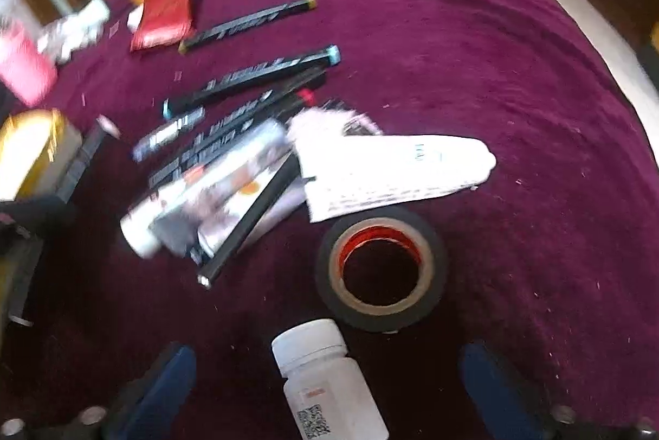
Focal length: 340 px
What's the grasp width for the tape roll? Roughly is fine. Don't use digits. six centimetres
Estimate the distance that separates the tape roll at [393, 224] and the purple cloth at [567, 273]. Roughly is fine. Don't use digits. ten centimetres
